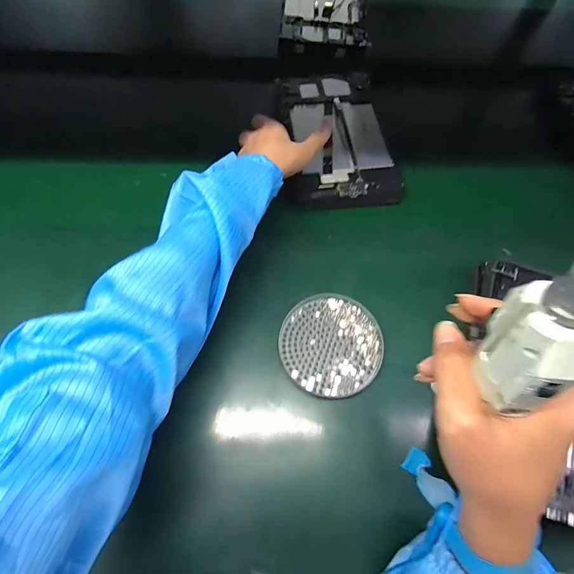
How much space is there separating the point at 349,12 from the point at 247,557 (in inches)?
34.20

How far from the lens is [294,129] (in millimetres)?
544

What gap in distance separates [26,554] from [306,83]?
0.622 metres

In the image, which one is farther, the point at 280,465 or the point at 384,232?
the point at 384,232

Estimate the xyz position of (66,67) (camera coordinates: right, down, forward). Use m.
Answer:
(-0.522, -0.521, 0.867)

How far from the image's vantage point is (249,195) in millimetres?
352

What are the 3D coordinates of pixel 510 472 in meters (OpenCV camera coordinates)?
(0.120, 0.099, 0.196)

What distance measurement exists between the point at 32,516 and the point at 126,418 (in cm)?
6.4

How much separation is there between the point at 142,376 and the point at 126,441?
2.09 inches

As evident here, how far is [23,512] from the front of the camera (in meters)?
0.165

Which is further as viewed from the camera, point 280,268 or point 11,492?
point 280,268

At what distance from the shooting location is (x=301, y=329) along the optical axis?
421 millimetres

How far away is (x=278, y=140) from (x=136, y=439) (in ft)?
1.078

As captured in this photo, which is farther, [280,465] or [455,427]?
[280,465]

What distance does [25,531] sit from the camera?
0.164 m

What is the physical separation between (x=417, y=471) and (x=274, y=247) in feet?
1.065

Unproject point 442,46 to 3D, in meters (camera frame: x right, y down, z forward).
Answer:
(0.267, -0.414, 0.628)

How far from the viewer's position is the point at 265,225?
49.9cm

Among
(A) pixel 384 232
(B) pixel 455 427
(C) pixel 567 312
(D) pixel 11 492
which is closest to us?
(C) pixel 567 312

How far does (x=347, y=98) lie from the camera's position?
57.4cm

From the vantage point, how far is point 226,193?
337 millimetres

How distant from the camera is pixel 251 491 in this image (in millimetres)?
463

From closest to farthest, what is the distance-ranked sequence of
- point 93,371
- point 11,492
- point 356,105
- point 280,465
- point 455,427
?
point 11,492
point 455,427
point 93,371
point 280,465
point 356,105
